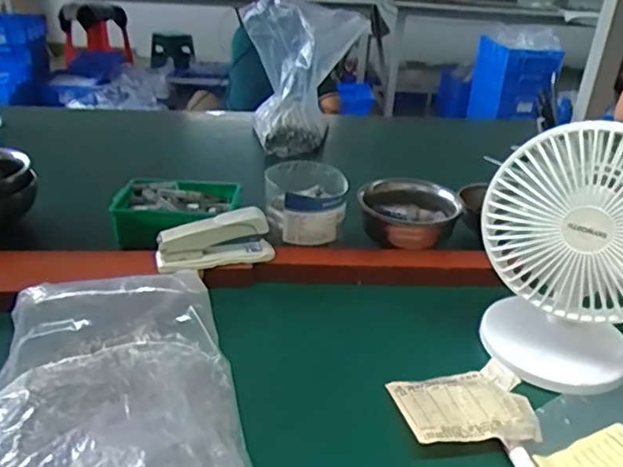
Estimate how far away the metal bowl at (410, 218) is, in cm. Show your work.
Opposite edges: (358, 202), (464, 209)
Physical size: about 13.3 cm
Apparent size = sqrt((464 - 358)^2 + (209 - 202)^2) = 106 px
Focal length: about 590 px
Depth = focal length * physical size / apparent size = 590 * 13.3 / 106 = 74.0 cm
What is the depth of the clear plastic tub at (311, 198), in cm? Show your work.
Opposite edges: (306, 160), (306, 246)
Physical size: about 10.6 cm
Apparent size = 246 - 160 = 86 px
Depth = focal length * physical size / apparent size = 590 * 10.6 / 86 = 72.7 cm
